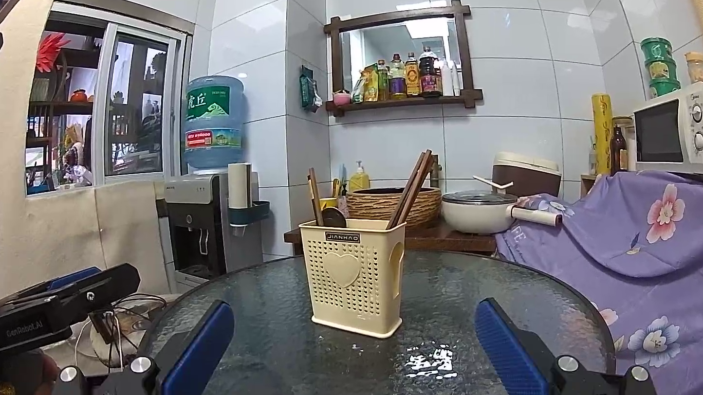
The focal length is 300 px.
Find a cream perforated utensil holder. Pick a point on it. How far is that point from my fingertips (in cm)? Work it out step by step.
Where the fingertips would meet: at (355, 296), depth ≈ 12.9 cm
Cream perforated utensil holder: at (354, 274), depth ≈ 39.5 cm
Forward = object depth - fingertip depth = 39.5 - 12.9 = 26.6 cm
Right of the fingertips ≈ 0.0 cm
Down from the fingertips ≈ 4.4 cm
Distance = √(forward² + right² + down²) = √(26.6² + 0.0² + 4.4²) = 27.0 cm
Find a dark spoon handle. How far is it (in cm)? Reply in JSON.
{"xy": [334, 216], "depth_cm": 45.6}
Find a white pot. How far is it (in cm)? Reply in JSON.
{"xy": [477, 208], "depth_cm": 91.2}
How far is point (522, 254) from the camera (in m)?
0.825
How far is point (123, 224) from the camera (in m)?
0.930
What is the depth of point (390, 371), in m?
0.314
